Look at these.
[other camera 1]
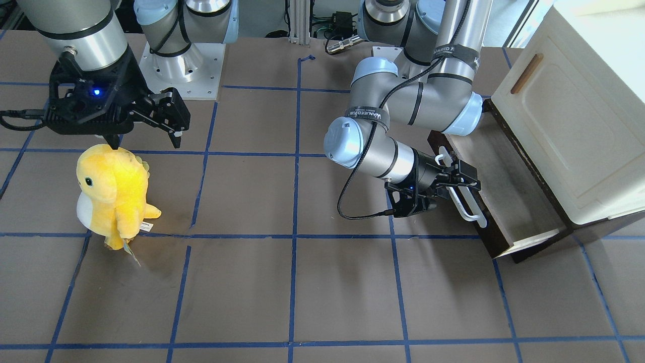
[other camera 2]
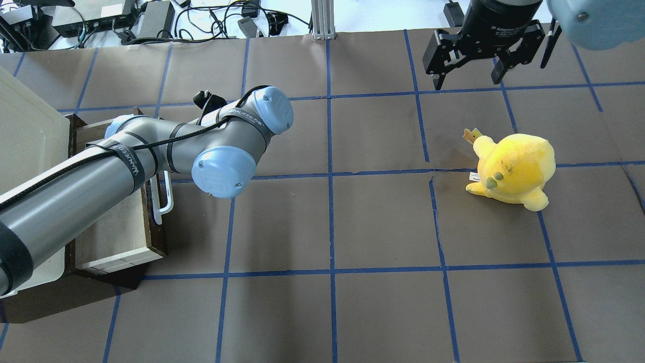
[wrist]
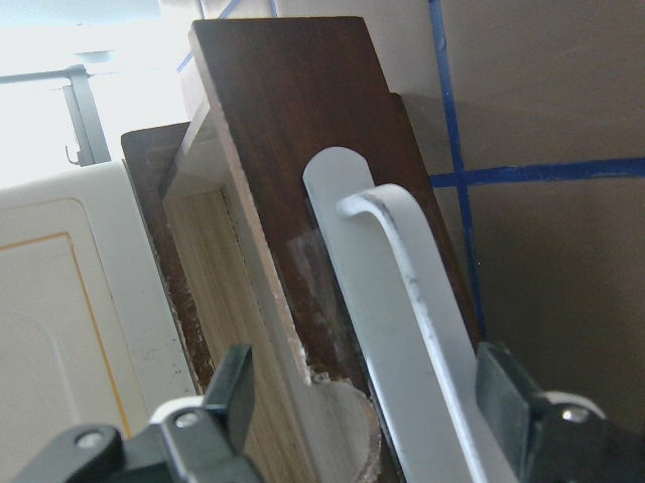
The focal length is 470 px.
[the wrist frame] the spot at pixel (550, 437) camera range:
9.2 cm
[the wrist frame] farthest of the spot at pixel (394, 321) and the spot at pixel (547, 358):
The spot at pixel (547, 358)
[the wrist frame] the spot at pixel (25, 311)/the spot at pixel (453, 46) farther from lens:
The spot at pixel (453, 46)
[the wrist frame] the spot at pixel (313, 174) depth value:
17.9 cm
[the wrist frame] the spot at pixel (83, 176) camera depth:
26.6 cm
